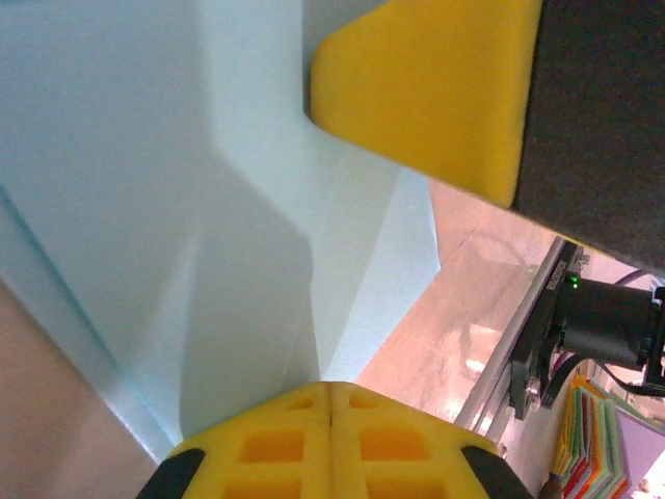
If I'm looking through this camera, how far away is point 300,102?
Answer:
7.6 cm
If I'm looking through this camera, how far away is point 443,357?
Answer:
16.4 cm
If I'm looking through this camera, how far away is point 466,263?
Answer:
16.6 cm
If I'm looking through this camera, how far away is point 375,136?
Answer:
6.7 cm
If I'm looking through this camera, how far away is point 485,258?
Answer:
18.5 cm
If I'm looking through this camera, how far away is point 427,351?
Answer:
15.0 cm
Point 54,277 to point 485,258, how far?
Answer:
17.2 cm
